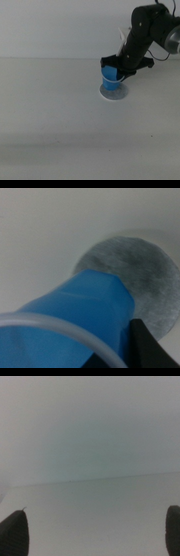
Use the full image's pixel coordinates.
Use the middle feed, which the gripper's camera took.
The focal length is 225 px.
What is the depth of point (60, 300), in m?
0.152
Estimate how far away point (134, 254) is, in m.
0.180
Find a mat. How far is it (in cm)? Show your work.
Position in the image: (149, 283)
Endpoints: (96, 244), (179, 311)
Size in pixels = √((179 - 96)² + (311 - 244)²) = 107 px
Actual size ≈ 8.5 cm
Distance = focal length × actual size / size in pixels = 225 × 8.5 / 107 = 17.9 cm
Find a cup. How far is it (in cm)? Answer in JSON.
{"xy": [79, 318], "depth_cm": 12.7}
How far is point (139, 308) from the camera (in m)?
0.180
